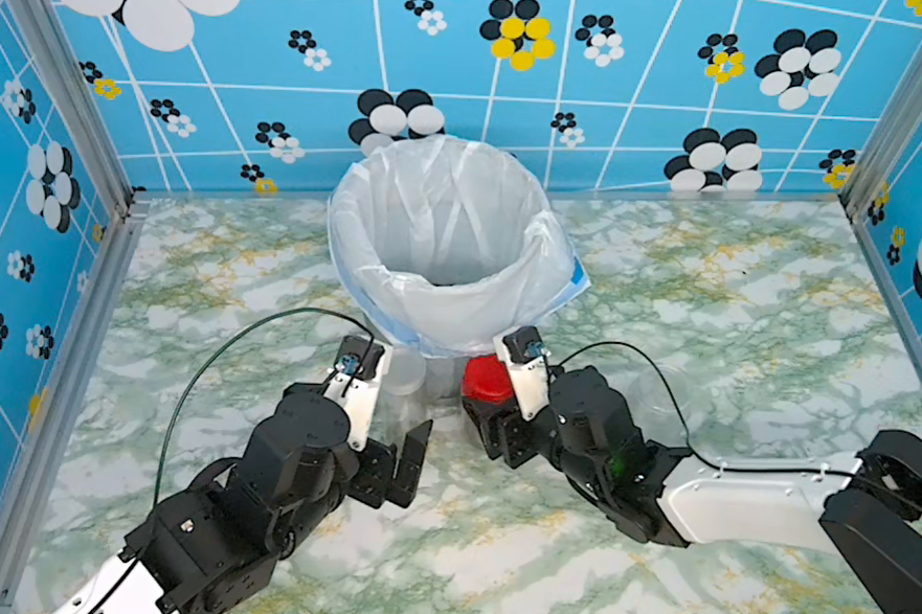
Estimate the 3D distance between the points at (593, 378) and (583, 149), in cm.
57.4
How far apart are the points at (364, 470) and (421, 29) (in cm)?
63.4
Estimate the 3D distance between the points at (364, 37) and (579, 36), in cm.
29.4
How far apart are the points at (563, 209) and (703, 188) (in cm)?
24.9
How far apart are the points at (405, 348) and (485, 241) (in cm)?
21.7
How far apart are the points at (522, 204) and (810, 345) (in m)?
0.476
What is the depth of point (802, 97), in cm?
113.3
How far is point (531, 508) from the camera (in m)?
0.910
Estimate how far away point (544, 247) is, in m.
0.832
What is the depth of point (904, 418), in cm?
98.3
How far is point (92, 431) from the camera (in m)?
0.976
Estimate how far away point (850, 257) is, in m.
1.152
